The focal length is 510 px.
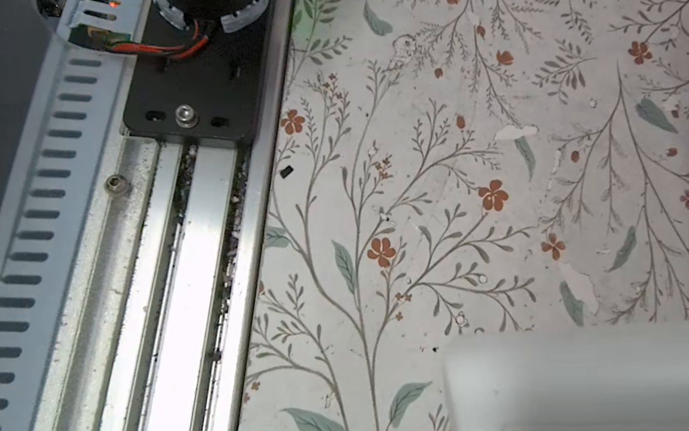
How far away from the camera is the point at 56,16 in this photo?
339mm

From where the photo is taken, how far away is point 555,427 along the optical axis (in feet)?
0.316

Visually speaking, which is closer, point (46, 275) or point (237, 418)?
point (237, 418)

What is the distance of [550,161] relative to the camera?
0.310m

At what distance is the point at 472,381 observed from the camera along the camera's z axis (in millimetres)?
107

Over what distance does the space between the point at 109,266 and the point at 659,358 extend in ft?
0.869

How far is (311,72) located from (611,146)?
0.201m

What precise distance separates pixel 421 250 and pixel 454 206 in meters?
0.034

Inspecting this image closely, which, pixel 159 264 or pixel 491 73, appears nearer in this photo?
pixel 159 264

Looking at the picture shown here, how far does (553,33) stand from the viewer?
346mm

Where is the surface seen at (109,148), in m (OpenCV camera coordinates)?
(-0.127, -0.034, 0.307)

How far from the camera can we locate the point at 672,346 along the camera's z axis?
0.284 ft

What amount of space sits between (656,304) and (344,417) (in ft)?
0.633

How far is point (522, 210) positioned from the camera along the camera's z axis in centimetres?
29.7

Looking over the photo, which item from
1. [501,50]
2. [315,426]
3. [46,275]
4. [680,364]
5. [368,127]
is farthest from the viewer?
[501,50]

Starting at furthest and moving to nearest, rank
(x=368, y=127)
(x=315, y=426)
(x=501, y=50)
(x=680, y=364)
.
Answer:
(x=501, y=50), (x=368, y=127), (x=315, y=426), (x=680, y=364)

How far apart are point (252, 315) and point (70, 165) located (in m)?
0.126

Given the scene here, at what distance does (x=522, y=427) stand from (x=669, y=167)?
28.5cm

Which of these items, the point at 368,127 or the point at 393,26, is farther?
the point at 393,26

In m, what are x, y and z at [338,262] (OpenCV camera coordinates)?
(-0.001, 0.025, 0.285)

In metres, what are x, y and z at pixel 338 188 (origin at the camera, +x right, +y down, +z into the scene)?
(-0.001, -0.015, 0.301)

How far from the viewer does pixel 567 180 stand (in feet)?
1.002

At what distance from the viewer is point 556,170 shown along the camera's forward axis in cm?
30.8
